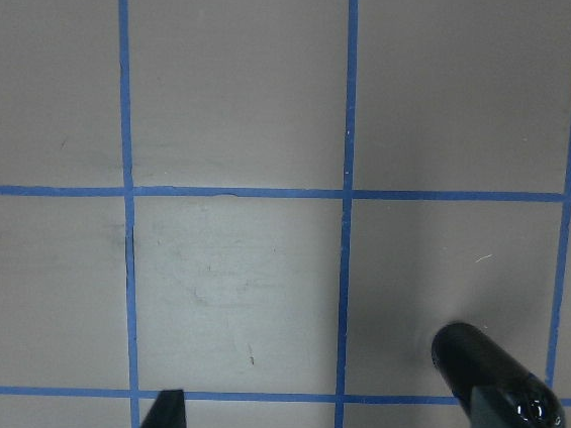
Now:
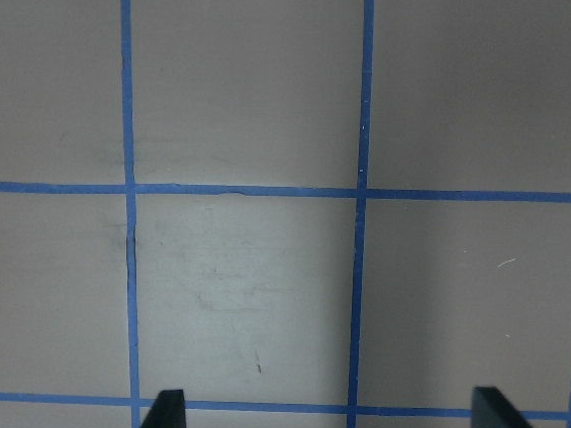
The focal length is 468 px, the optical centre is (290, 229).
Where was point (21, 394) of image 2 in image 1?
[25, 387]
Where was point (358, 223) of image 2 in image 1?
[344, 222]
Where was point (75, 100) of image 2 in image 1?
[75, 107]
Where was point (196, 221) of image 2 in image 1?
[191, 221]
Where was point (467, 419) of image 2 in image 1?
[449, 407]
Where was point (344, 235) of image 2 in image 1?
[331, 234]
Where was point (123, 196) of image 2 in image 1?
[122, 198]
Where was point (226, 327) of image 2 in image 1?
[221, 322]
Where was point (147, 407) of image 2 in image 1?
[146, 400]
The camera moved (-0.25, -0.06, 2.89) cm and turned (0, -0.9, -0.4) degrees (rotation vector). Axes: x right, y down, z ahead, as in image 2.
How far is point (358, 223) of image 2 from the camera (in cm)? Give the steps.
Same point in image 1: (344, 222)
Lens distortion: small
Without the rotation = (344, 222) rotated by (0, 0.9, 0.4) degrees = (352, 222)
Shift in x = 352 - 358 = -6 px, too small to triangulate
Depth: about 48.7 cm
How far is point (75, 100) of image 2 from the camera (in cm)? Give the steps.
Same point in image 1: (75, 107)
Lens distortion: small
Without the rotation = (75, 107) rotated by (0, 0.9, 0.4) degrees = (85, 106)
Shift in x = 85 - 75 = 10 px
Pixels from centre = 85 - 290 = -205 px
Depth = (focal length * move right - pixels from centre * move ahead) / shift = (468 * (-0.25) - (-205) * 2.89) / 10 = (-117 - (-592.45)) / 10 = 475.45 / 10 = 47.5 cm
